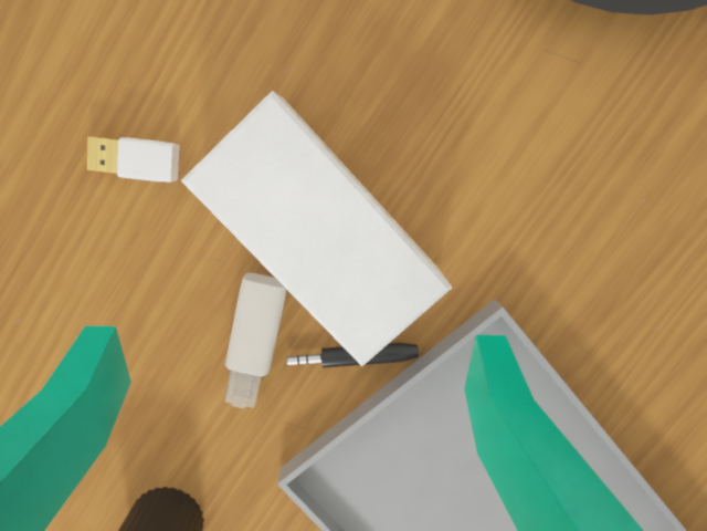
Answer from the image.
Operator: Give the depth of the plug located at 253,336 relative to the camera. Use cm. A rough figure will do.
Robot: 22 cm from the camera.
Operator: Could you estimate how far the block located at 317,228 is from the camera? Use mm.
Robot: Depth: 192 mm.
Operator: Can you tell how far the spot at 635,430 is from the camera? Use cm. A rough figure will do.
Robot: Depth: 24 cm.
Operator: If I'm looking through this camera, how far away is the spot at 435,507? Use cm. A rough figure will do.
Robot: Maybe 25 cm.
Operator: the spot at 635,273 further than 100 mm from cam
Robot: Yes
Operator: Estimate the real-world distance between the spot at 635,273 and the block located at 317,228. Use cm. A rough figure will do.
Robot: ~13 cm
